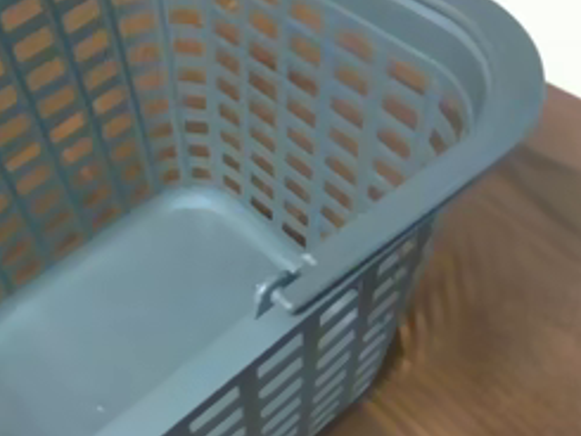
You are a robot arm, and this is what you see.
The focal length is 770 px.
closer to camera (the point at (98, 188) vs the point at (380, 17)) - The point at (380, 17)
closer to camera (the point at (292, 385) vs the point at (418, 323)) - The point at (292, 385)
the point at (205, 278) depth from viewpoint - 0.586 meters
the point at (138, 335) depth (from camera) - 0.555 meters
the point at (181, 252) distance to camera - 0.599 meters
real distance the point at (292, 385) to the point at (98, 188) - 0.268 meters
